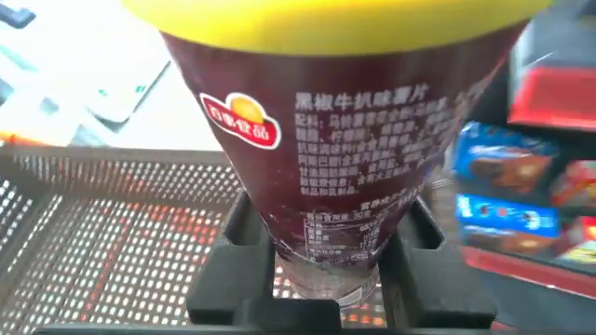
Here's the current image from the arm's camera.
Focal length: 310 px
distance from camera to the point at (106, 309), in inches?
Approx. 13.0 inches
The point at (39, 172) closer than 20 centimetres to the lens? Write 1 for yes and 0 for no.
0
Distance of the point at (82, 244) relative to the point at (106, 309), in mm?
Approx. 99 millimetres
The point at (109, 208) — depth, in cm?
Approx. 40.2 centimetres
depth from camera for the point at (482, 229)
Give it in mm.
Approx. 494 millimetres
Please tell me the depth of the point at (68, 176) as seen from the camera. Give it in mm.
Approx. 388 millimetres
